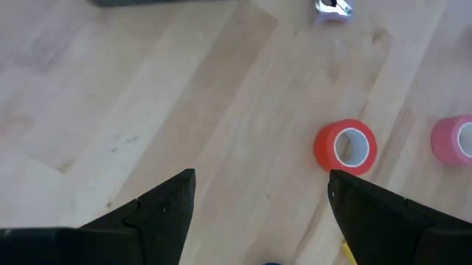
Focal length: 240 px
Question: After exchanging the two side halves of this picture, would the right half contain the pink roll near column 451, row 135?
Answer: no

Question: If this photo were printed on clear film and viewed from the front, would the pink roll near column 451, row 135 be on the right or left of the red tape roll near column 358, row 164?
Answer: right

